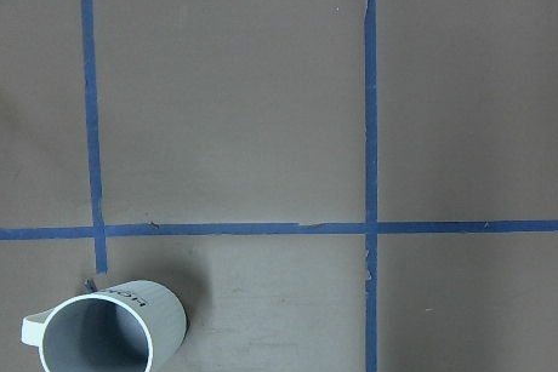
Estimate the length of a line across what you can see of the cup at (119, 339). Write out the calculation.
Physical size ≈ 11.6 cm
Endpoints: (44, 370), (184, 313)
Size in the image = √((184 − 44)² + (370 − 313)²) = 151 px
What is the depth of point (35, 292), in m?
0.51
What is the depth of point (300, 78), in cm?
48.3
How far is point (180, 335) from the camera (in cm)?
48.5
